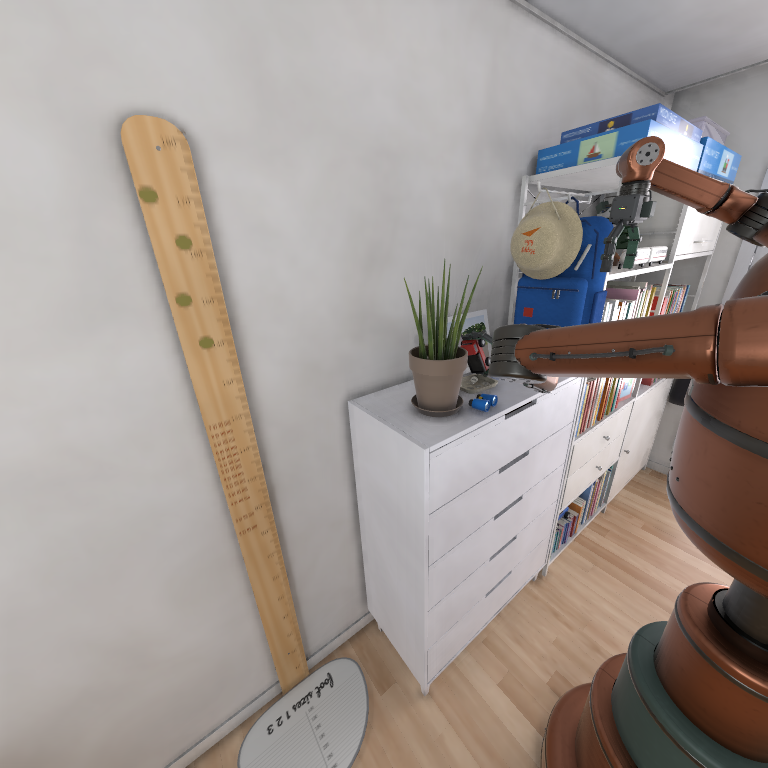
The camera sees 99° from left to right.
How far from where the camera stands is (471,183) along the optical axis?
112.8 cm

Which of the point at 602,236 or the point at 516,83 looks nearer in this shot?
the point at 602,236

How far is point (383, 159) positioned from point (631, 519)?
7.718ft

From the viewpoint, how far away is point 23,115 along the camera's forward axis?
526mm

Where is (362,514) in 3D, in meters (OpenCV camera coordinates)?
(-0.080, 0.484, 1.198)

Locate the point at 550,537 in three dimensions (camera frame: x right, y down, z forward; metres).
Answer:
(0.783, 0.722, 1.519)

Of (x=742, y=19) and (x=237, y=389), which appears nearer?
(x=237, y=389)

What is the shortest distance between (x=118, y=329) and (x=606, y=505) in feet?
8.194

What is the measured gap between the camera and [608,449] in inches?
66.63

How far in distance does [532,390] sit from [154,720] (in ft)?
5.093

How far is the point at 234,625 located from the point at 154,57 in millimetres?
1468

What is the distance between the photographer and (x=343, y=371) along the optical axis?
1.032m

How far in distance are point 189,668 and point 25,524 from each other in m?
0.691

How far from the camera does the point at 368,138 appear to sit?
2.855ft

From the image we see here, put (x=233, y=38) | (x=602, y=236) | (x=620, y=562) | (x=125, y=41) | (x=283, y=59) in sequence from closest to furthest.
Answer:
(x=125, y=41), (x=233, y=38), (x=283, y=59), (x=602, y=236), (x=620, y=562)

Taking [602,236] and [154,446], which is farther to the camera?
[602,236]

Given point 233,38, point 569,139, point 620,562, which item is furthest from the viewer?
point 620,562

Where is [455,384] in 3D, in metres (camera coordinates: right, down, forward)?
(0.197, 0.001, 0.892)

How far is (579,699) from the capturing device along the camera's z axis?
105.5 cm

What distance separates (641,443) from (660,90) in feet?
6.494

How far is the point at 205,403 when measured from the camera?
793 millimetres

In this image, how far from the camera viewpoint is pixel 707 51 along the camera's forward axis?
136.8cm

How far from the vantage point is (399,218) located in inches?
39.22
